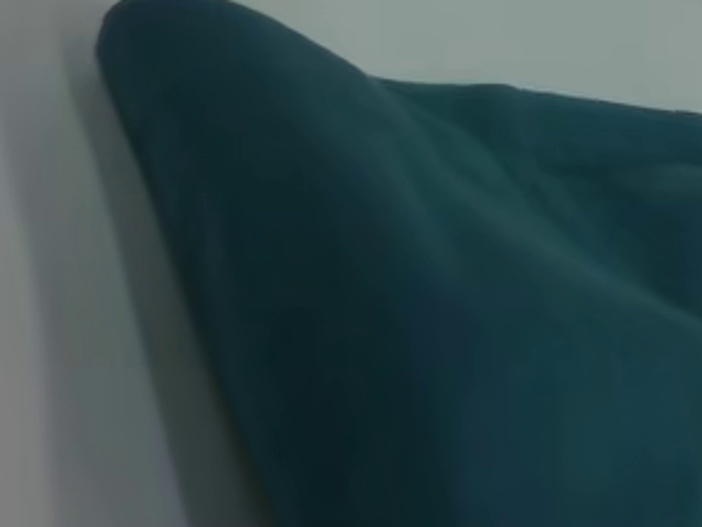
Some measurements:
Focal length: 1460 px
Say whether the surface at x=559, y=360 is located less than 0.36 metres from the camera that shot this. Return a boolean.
true
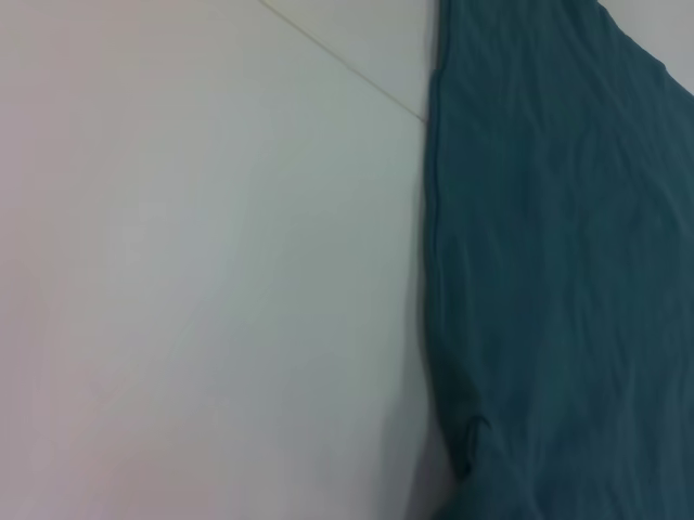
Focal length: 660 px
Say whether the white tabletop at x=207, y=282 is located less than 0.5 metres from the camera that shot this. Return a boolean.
true
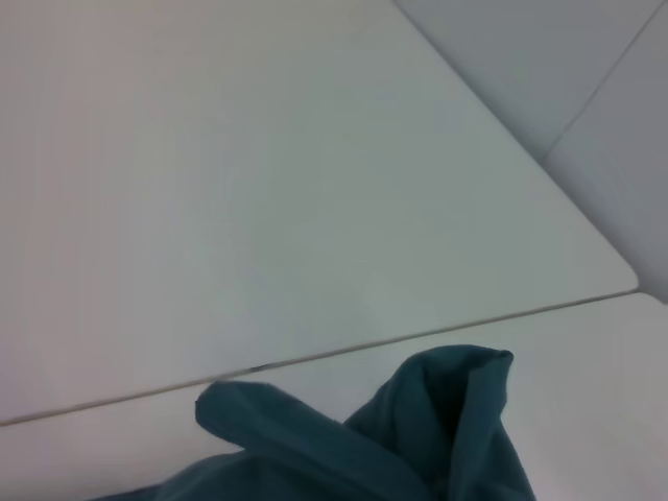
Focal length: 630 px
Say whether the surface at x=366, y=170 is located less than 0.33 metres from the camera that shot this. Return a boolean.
false
